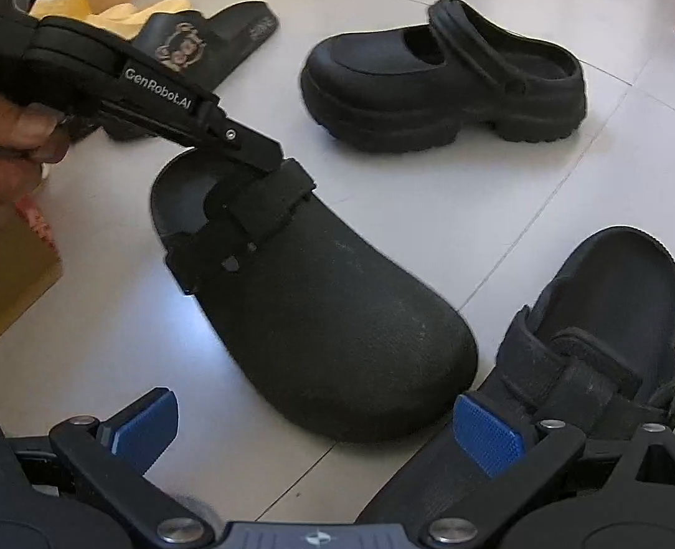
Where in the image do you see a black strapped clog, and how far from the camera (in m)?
(324, 311), 0.254 m

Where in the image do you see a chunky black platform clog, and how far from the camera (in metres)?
(449, 81), 0.340 metres

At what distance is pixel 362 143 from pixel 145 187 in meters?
0.21

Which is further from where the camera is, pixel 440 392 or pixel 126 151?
pixel 126 151

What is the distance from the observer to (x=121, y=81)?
0.14 m

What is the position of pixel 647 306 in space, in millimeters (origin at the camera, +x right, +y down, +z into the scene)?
(204, 20, 254)

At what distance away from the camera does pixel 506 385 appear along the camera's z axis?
0.20m

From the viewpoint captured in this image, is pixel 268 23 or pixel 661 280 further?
pixel 268 23

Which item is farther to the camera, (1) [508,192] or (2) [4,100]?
(1) [508,192]

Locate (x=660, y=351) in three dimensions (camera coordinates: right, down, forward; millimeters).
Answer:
(201, 46, 234)

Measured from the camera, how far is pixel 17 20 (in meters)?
0.11

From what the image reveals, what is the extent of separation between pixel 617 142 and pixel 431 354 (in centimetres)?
30.6

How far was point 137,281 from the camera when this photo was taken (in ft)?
1.19

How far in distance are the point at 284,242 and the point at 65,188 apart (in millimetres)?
339

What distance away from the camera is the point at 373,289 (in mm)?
255

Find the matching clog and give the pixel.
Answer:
(605, 337)

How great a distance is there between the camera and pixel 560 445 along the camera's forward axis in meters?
0.08

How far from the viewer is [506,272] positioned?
320 millimetres

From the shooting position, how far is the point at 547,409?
176 mm

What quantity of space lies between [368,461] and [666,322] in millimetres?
213
